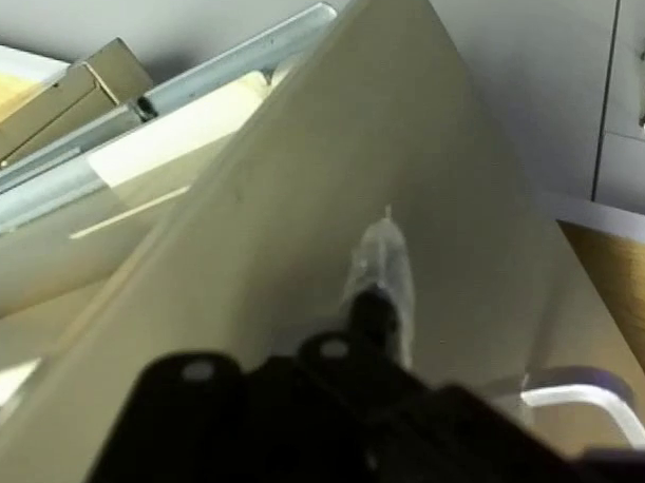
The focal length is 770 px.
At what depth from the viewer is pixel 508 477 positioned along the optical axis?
0.085m

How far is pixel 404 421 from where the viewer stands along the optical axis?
97mm

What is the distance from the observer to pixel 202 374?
0.119m

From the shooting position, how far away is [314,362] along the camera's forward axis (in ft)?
0.395

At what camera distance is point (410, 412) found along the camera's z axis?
0.099 meters
